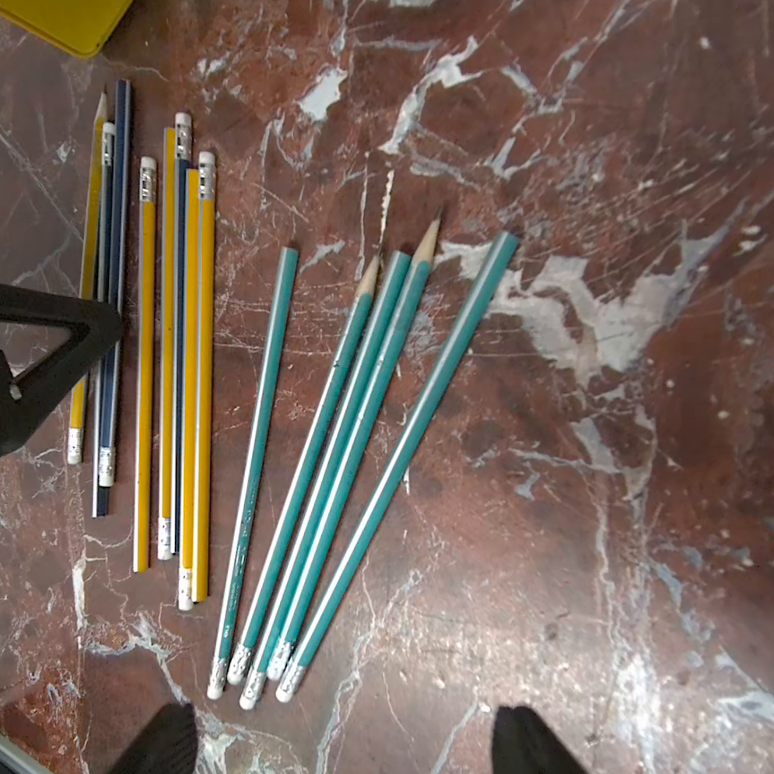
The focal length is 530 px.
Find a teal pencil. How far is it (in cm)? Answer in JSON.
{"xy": [502, 250], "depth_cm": 16.6}
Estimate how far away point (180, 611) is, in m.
0.26
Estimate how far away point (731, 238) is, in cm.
14.1
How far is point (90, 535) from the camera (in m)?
0.29
